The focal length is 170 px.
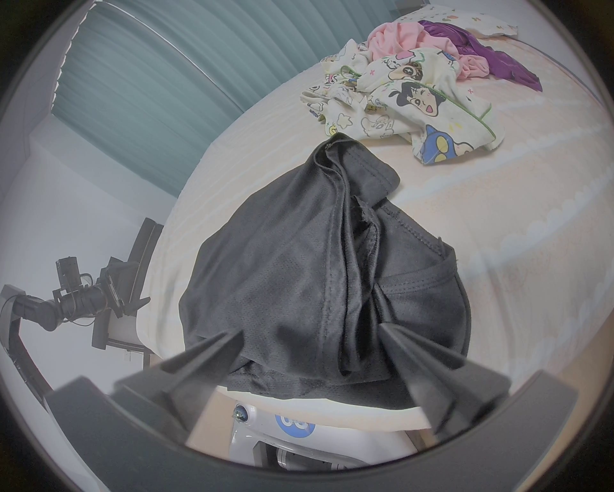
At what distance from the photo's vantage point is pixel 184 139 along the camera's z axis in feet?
4.309

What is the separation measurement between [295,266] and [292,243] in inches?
0.98

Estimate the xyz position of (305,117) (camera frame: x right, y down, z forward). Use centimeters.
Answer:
(-0.2, -28.3, 30.9)

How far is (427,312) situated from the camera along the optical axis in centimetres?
7.9

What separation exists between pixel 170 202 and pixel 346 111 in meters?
2.669

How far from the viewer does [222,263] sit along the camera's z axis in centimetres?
22.3

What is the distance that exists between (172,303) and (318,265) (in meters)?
0.376

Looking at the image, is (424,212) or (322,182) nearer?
(424,212)

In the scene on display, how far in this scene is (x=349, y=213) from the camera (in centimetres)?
13.6

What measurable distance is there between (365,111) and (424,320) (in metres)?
0.213

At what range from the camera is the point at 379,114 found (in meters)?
0.156

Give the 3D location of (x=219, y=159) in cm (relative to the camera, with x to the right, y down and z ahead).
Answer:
(-35.7, -35.6, 58.2)

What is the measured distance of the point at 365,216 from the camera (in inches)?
5.32

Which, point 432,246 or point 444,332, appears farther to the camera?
point 432,246

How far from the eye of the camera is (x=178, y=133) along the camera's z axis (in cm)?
123.7

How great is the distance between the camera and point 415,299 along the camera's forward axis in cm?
8.6

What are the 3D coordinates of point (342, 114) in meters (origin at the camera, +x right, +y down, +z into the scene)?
(0.045, -0.165, 0.171)

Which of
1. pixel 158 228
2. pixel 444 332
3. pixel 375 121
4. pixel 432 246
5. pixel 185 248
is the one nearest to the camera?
pixel 444 332

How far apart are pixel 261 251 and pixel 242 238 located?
0.160 ft

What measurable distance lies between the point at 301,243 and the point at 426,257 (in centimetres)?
10.4

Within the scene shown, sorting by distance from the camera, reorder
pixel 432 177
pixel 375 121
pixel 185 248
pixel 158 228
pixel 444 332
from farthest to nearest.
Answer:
pixel 158 228 → pixel 185 248 → pixel 375 121 → pixel 432 177 → pixel 444 332

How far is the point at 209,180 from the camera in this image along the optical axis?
508 mm

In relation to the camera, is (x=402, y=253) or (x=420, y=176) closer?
(x=402, y=253)
